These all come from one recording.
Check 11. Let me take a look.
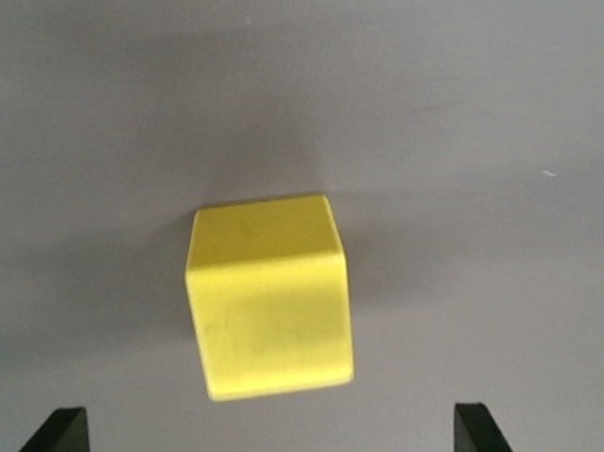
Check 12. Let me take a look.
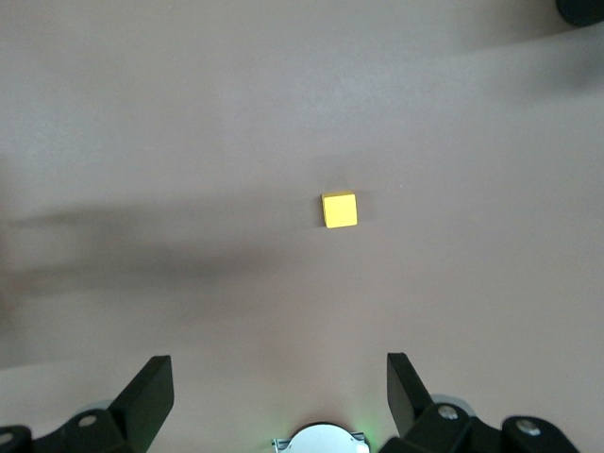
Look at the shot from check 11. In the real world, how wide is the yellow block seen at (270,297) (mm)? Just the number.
48

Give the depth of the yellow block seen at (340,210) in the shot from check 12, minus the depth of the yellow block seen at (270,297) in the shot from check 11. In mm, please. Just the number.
391

